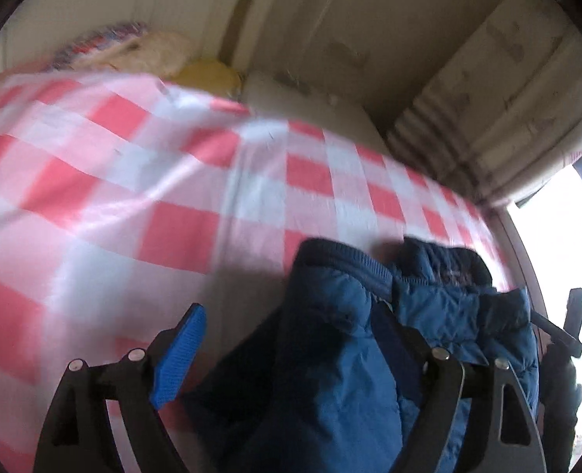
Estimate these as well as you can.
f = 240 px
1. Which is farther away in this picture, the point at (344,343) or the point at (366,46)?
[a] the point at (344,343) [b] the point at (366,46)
[b] the point at (366,46)
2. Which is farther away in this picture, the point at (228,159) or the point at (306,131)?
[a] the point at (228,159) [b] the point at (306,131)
[b] the point at (306,131)
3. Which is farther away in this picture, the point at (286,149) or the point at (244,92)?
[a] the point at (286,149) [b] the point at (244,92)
[b] the point at (244,92)
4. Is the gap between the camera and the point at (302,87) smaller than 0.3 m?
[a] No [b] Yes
[a] No
